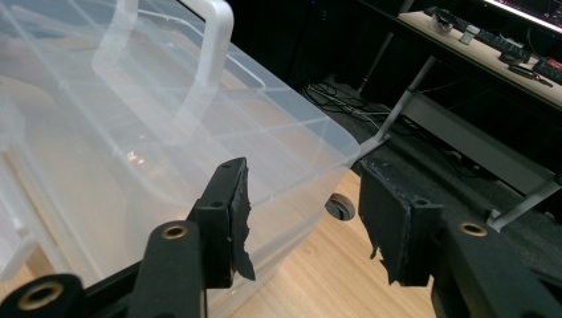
### I need to know if pixel (534, 53) is closer than 300 cm to the camera. Write 1 for yes and 0 for no.
1

### Depth reading at pixel (218, 272)? Reply in plain English.
Roughly 8 cm from the viewpoint.

### How far into the scene is pixel (557, 220), counting from the camera? Reply in plain English.
It's roughly 171 cm from the lens.

### How far back from the lens is pixel (524, 206)? Reply in plain English.
Close to 136 cm.

